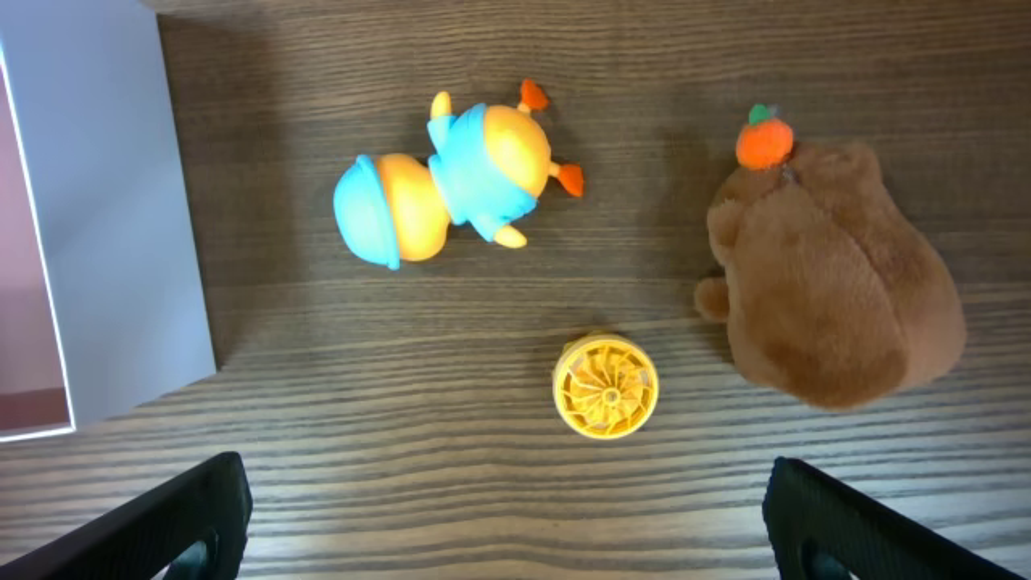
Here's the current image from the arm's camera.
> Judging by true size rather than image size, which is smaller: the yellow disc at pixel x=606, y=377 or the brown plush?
the yellow disc
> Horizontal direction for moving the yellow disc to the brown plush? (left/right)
right
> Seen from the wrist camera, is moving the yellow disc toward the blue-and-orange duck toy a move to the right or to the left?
left
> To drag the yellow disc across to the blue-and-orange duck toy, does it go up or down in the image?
up
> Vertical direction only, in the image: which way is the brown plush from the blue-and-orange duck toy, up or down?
down
